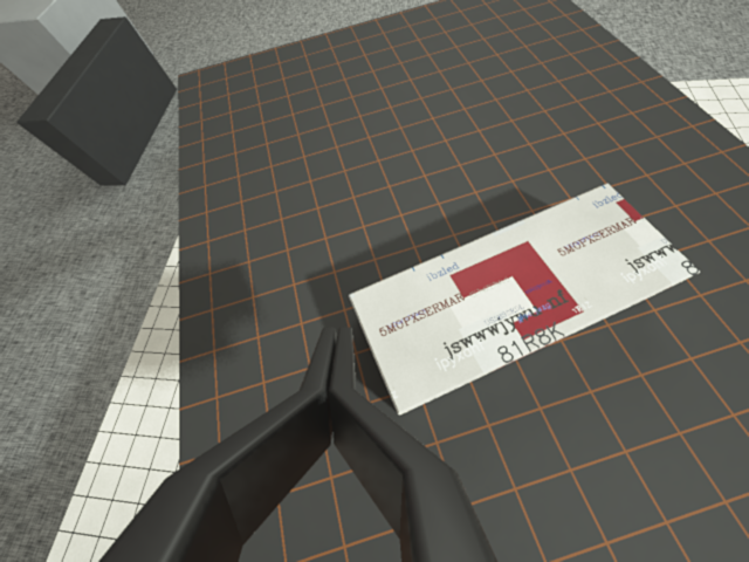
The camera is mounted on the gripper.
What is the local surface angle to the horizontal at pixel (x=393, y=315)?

0 deg.

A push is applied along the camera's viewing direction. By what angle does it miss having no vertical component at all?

65 deg.

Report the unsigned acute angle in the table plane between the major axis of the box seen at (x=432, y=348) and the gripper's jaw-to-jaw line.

22 deg.

